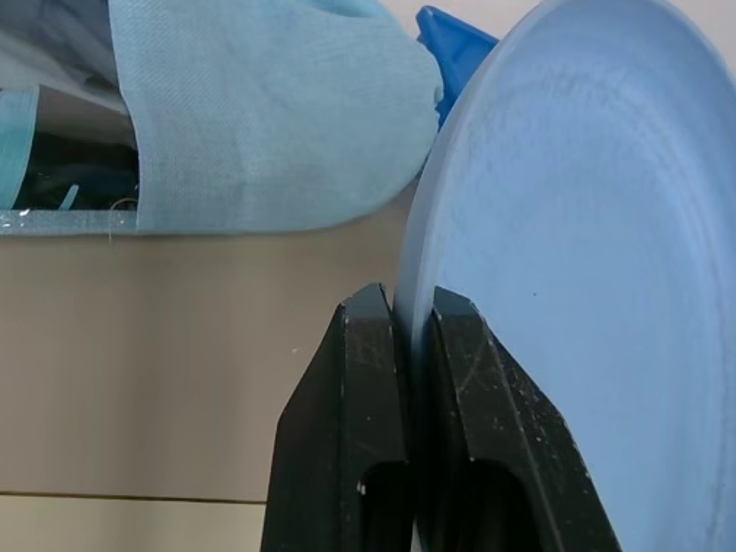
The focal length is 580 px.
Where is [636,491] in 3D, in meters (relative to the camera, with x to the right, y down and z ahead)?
(0.078, 0.063, 0.168)

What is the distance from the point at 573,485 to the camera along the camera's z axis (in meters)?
0.062

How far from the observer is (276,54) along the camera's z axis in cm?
35.3

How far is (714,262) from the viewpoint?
203 mm

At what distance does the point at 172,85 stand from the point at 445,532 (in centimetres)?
28.6

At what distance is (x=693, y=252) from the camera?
0.198 meters

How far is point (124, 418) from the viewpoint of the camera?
0.248 meters

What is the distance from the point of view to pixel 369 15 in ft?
1.291

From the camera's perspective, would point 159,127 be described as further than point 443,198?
Yes

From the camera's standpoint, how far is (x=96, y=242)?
28.8cm

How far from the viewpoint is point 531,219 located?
14.3 cm

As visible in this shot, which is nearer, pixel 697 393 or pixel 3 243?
pixel 697 393

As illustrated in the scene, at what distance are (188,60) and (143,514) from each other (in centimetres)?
22.8

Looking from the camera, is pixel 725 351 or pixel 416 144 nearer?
pixel 725 351

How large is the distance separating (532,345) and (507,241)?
26 mm

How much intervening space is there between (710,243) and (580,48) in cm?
9.5

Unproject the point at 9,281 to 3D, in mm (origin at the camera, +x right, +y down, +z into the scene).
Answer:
(-162, 3, 254)

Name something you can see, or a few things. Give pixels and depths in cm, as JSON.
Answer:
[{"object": "soft light blue cloth bag", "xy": [236, 99], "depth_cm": 32.0}]
